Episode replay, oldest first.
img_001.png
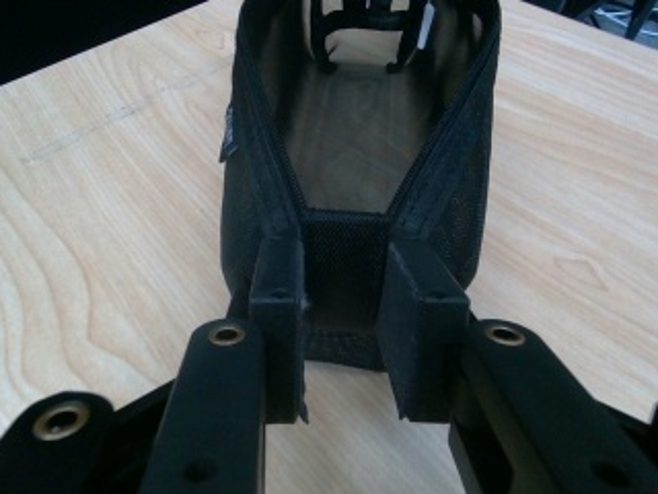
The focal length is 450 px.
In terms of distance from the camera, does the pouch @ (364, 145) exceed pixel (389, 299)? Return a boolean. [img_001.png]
True

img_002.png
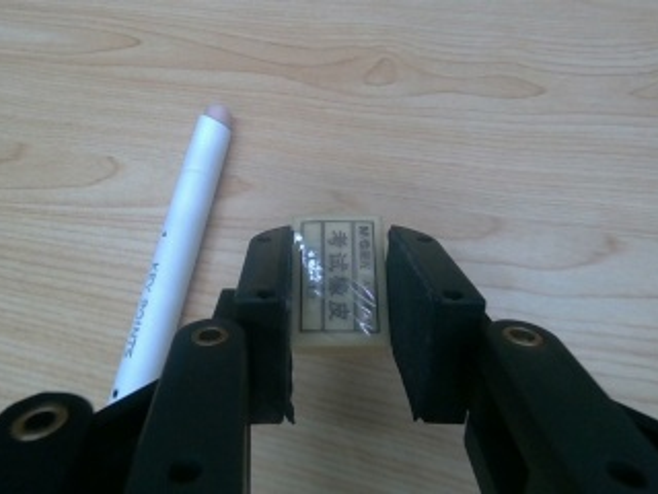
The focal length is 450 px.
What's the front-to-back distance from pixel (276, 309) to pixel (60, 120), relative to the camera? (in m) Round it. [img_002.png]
0.09

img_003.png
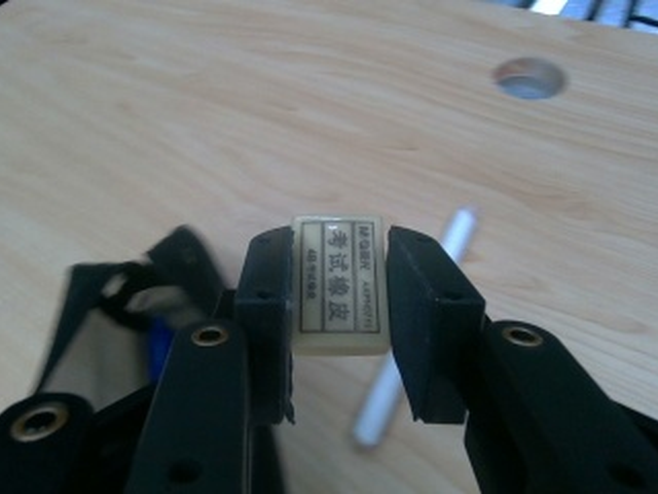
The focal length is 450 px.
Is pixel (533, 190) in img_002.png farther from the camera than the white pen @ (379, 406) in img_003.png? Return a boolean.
False

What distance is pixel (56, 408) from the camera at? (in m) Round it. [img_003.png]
0.06

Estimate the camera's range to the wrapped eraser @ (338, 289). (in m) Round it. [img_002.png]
0.11

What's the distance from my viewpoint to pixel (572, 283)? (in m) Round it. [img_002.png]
0.14

